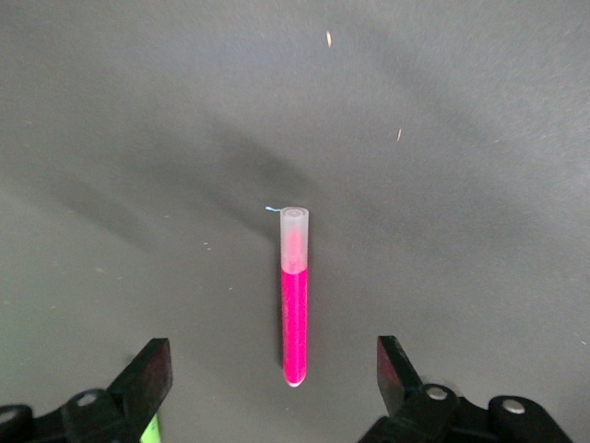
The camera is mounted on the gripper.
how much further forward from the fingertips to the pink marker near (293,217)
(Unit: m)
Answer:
~0.035 meters.
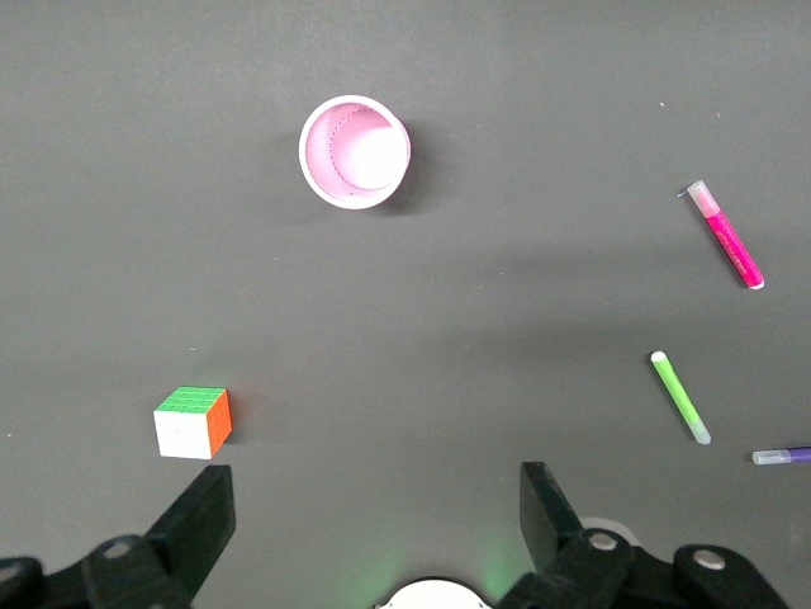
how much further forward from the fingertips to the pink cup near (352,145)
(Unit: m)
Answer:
~0.336 meters.
